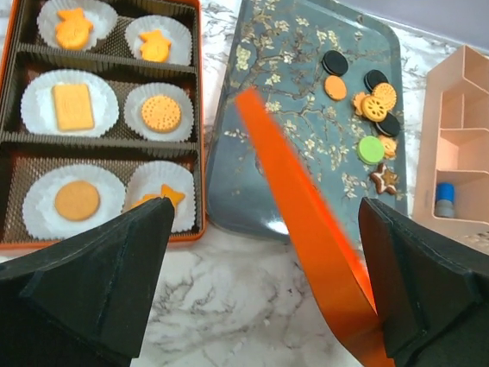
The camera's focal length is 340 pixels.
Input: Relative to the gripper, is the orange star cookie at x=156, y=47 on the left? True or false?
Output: True.
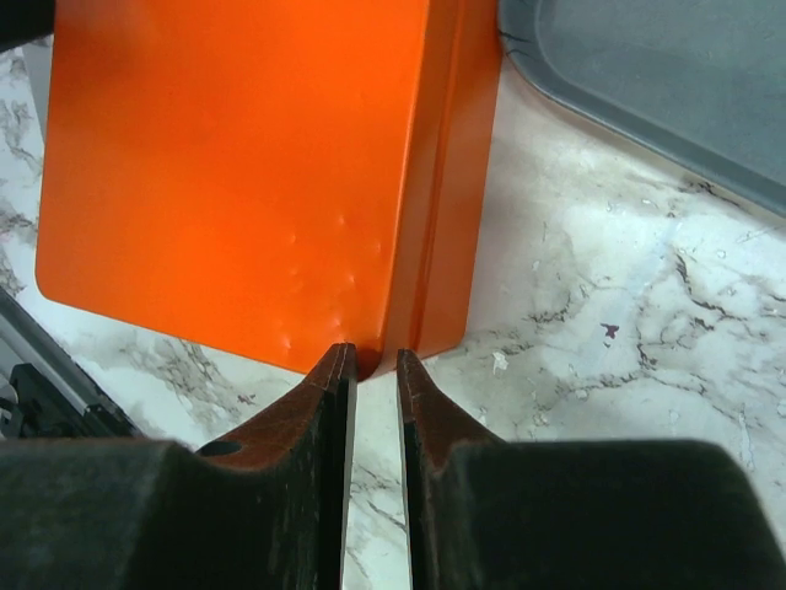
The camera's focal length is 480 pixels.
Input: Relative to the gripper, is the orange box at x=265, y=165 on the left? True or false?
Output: True.
